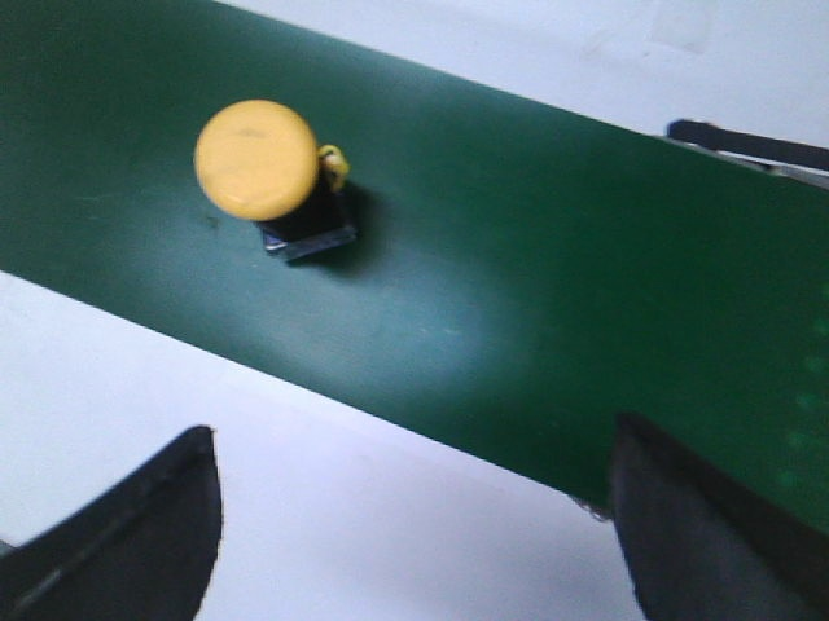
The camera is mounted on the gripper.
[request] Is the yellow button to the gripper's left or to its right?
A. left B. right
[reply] A
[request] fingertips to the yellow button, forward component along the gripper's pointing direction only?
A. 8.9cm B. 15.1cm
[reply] A
